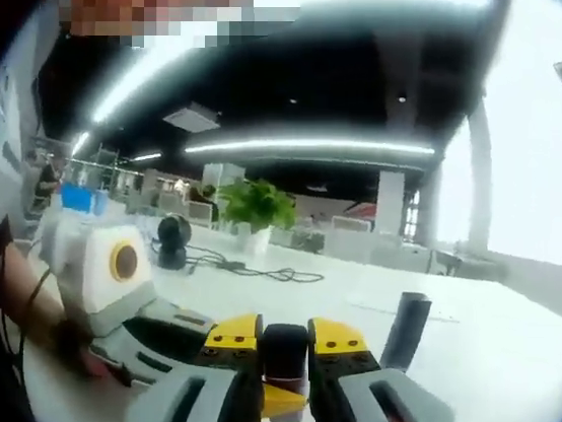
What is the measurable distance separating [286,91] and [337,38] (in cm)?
121.6

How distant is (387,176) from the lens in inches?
182.28

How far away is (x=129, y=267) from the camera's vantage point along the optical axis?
4.19 inches

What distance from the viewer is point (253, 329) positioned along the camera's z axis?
8.6cm

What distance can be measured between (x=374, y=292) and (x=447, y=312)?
22.8cm

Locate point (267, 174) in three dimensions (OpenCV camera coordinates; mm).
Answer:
(-341, -889, 5262)

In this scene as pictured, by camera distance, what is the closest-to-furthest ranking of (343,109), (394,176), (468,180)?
(468,180) → (343,109) → (394,176)

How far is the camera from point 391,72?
72.14 inches

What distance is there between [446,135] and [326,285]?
11.899 ft

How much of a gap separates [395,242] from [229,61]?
266.2 centimetres

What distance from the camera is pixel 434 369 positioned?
177mm

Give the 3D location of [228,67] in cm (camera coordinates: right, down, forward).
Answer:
(-70.4, -185.4, 227.4)

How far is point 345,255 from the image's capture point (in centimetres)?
137.7

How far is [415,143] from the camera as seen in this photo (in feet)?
10.491

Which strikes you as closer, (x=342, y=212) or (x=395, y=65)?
(x=395, y=65)

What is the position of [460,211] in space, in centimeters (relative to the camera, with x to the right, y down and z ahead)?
(246.5, -0.2, 221.3)

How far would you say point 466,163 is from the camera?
2072 mm

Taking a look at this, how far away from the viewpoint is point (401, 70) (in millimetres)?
1738

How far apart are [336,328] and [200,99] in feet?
12.360

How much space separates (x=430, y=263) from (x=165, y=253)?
8.785 feet

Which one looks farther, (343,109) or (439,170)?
(439,170)

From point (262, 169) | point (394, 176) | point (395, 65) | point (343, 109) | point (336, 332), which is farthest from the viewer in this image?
point (262, 169)

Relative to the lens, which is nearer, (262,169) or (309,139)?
(309,139)
